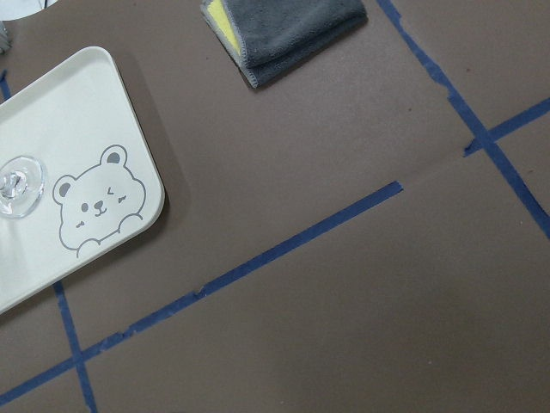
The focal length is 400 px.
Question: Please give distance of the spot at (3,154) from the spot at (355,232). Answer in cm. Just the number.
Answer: 39.8

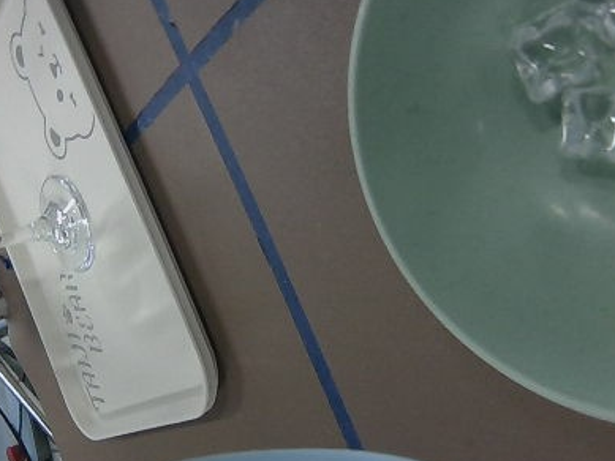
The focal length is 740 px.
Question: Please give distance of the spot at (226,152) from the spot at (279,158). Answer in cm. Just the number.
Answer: 3.8

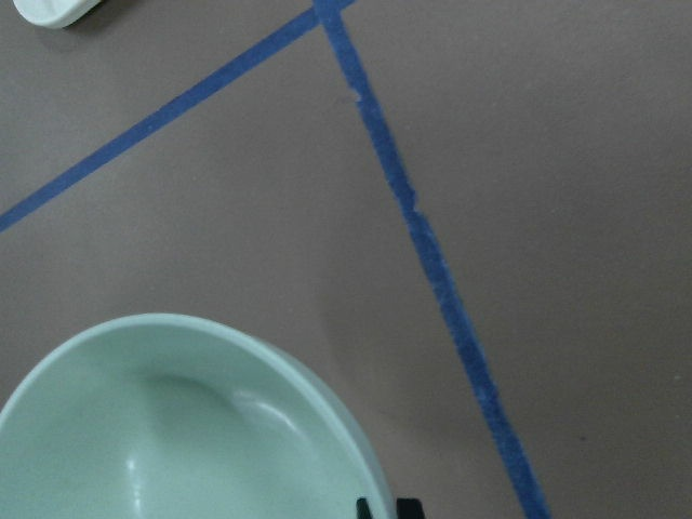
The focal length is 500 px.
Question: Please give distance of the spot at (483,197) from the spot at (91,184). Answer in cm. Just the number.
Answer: 21.8

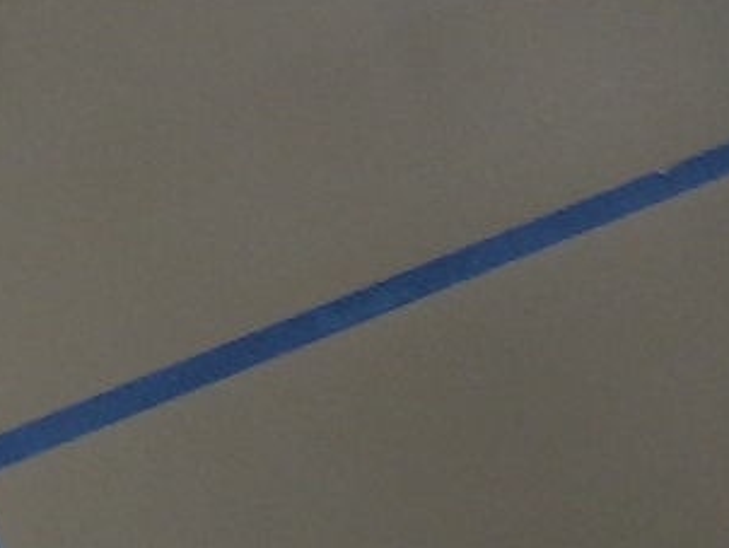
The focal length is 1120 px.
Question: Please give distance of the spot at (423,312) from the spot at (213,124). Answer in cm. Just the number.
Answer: 8.8

